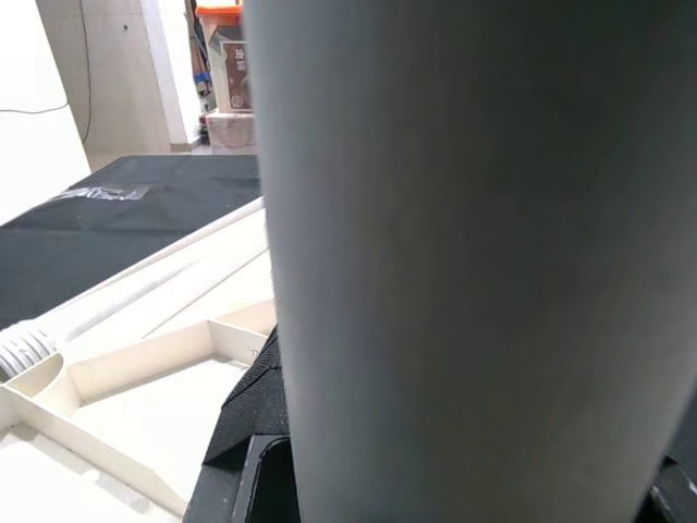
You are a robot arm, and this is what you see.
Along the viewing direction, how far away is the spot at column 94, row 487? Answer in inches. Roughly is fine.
9 in
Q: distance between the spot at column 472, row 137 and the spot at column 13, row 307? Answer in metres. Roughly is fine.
0.52 m
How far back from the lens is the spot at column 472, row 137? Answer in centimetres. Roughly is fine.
4 cm
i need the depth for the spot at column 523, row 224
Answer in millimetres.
42 mm
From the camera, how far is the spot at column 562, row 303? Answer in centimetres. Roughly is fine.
5 cm
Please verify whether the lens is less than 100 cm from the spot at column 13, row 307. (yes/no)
Yes
